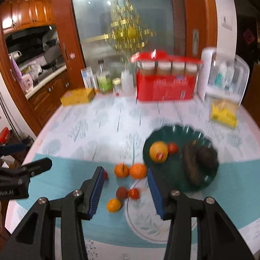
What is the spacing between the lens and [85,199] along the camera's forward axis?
69 mm

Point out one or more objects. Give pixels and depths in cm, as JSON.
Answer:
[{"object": "glossy dark green plastic plate", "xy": [173, 132], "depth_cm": 40.3}, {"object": "shiny red box", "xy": [165, 88], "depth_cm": 50.4}]

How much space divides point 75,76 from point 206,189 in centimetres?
88.2

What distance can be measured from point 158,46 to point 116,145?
583 mm

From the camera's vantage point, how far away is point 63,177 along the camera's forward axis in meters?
0.32

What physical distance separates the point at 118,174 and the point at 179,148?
20.5 centimetres

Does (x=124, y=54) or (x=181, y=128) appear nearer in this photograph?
(x=181, y=128)

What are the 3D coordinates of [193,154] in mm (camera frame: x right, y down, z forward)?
(179, 66, 306)

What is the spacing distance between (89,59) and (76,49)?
107mm

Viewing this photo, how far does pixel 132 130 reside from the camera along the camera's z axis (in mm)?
446

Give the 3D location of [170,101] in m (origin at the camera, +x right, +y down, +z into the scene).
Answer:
(0.195, -0.141, 0.568)

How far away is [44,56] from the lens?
61.83 inches

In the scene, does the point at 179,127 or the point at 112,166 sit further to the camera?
the point at 179,127

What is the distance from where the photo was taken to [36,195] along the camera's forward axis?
0.27 meters

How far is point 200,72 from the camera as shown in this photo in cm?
49.1

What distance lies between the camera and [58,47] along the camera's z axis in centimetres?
150.7

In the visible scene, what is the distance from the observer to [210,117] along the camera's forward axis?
0.44 metres

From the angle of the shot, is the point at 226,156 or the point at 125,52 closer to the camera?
the point at 226,156
